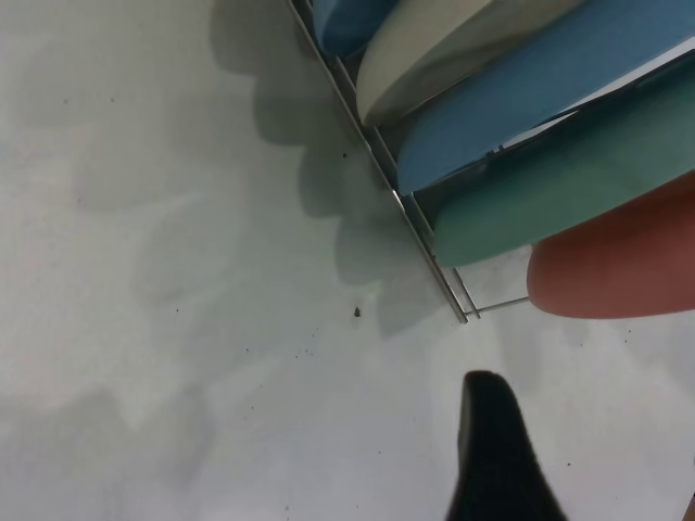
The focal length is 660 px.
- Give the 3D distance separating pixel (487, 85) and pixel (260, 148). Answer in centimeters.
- 11.5 cm
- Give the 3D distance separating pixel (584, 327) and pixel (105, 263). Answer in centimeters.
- 30.0 cm
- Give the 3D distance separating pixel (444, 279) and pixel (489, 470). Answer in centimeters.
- 26.4 cm
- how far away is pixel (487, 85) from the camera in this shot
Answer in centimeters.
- 23.2 cm
